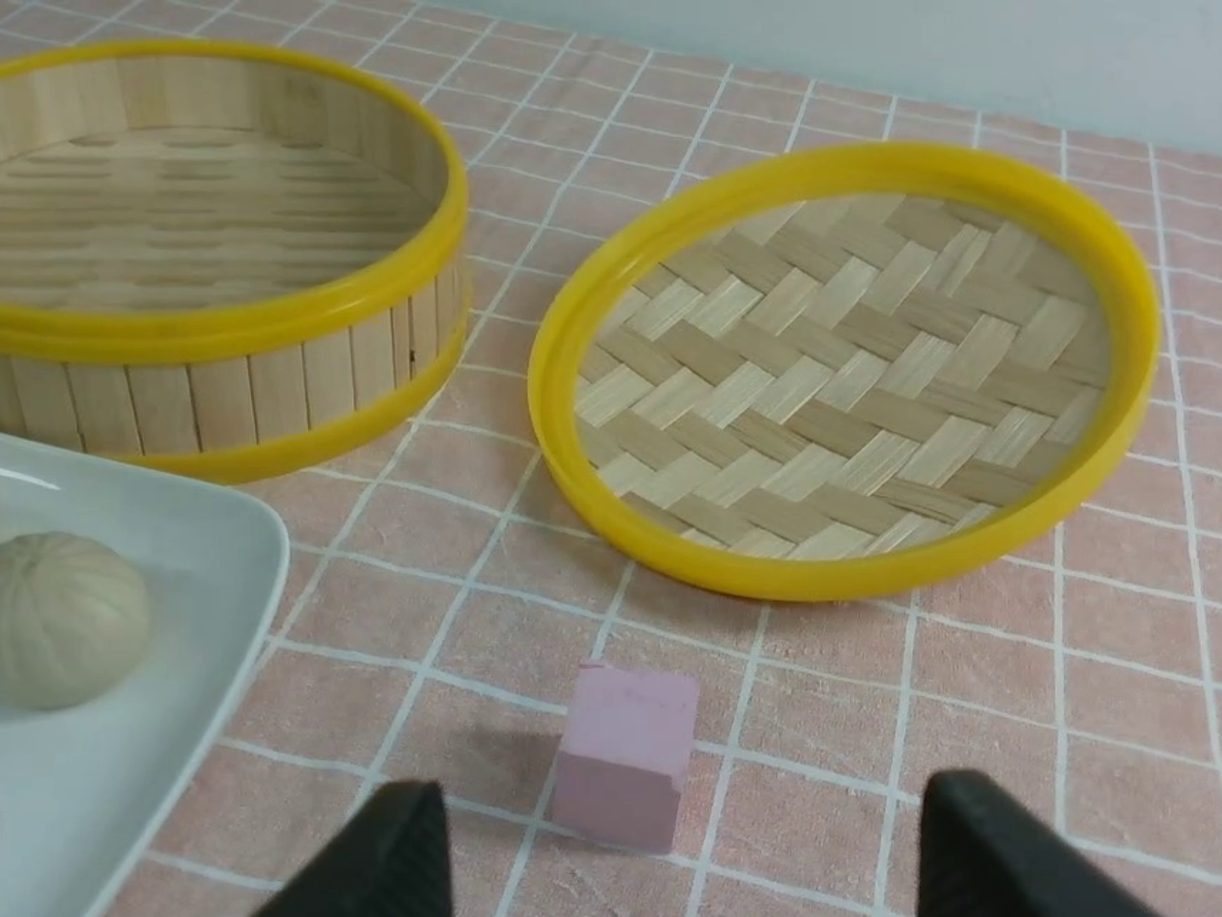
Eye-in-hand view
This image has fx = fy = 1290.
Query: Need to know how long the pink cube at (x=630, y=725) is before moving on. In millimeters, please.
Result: I'd guess 48 millimeters.
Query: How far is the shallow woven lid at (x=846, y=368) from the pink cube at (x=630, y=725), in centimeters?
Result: Best guess: 20.4 centimeters.
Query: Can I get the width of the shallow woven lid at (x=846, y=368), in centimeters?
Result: Maybe 19.2 centimeters.
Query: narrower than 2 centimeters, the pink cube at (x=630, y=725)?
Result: no
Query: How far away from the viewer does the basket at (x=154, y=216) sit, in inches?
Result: Looks like 20.9 inches.
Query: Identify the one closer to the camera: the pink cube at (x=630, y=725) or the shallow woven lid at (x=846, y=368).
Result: Pretty sure it's the pink cube.
